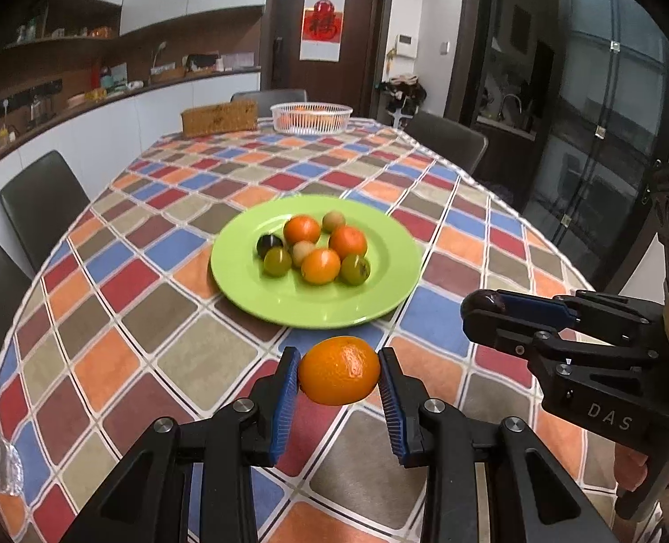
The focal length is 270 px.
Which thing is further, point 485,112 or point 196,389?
point 485,112

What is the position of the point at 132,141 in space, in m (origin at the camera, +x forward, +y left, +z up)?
(1.268, 1.309, 0.862)

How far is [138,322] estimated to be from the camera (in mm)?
208

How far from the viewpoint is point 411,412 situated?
7.5cm

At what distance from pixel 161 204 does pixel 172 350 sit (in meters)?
0.297

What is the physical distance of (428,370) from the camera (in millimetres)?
200

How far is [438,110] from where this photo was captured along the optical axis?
1.656m

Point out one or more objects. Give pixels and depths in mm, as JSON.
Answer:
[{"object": "woven box", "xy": [219, 117], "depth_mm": 718}, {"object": "chequered cloth", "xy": [132, 313], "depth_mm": 215}, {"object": "green plate", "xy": [386, 284], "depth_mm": 252}, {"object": "white basket", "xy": [310, 115], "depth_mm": 697}, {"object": "avocado", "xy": [485, 298], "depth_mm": 141}]

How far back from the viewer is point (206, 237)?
31.5cm

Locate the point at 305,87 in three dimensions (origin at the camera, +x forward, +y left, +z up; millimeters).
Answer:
(1916, 250, 1550)

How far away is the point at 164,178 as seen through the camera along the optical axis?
46.9 centimetres

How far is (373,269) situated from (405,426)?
21.7 centimetres

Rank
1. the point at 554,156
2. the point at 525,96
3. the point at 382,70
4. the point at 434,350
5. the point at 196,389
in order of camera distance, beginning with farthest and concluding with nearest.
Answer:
the point at 525,96 > the point at 382,70 > the point at 554,156 > the point at 434,350 > the point at 196,389

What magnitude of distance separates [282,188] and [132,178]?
400 mm

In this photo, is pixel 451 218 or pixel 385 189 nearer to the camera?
pixel 451 218

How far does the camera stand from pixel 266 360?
198 millimetres

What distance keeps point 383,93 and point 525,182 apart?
1363mm

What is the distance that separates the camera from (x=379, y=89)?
1862 mm
